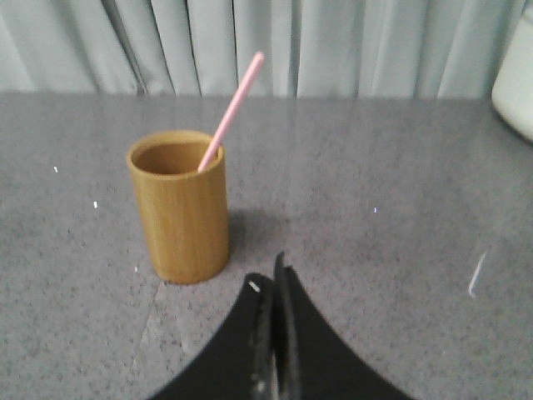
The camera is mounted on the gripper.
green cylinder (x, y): Green cylinder not visible
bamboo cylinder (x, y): (179,206)
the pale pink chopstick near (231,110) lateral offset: Left 3.2cm
